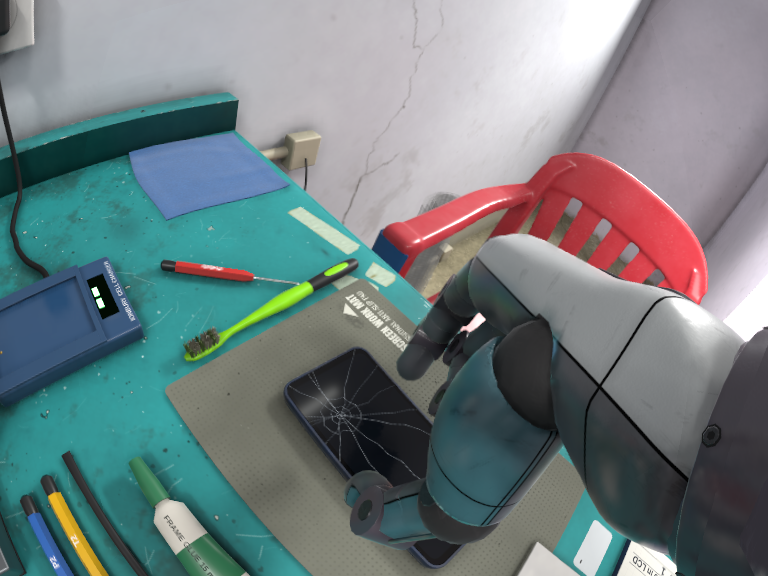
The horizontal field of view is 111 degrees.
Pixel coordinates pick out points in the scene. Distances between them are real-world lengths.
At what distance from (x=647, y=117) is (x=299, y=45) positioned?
7.080 ft

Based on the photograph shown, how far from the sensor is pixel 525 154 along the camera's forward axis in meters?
1.587

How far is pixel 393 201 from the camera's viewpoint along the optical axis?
1049mm

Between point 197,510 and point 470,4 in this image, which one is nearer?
point 197,510

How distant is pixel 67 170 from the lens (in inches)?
13.29

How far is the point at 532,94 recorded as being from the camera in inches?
47.65

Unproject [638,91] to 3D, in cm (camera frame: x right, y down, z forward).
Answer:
(145.7, -112.5, 173.8)

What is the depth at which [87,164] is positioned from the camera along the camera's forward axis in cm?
35.5

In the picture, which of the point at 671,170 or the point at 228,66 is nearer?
the point at 228,66

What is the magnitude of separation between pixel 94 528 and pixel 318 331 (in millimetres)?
217

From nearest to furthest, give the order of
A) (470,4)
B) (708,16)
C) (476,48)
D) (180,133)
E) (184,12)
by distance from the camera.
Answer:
(184,12)
(180,133)
(470,4)
(476,48)
(708,16)

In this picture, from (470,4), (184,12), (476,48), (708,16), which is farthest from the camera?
(708,16)

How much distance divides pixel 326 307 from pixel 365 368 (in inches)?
2.69

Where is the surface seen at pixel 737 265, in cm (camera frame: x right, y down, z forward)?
(144.4, -9.2, 115.5)

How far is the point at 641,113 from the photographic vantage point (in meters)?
1.782

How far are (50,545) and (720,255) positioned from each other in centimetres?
226.8

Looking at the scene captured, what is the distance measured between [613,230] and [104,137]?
885mm

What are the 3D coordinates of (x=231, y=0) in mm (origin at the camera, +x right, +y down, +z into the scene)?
(-191, -360, 377)

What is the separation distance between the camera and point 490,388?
0.308ft

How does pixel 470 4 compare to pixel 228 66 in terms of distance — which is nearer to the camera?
pixel 228 66

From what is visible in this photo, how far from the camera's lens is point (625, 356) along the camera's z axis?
0.068m

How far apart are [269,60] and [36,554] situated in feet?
1.981

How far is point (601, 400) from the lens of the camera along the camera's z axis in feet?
0.221
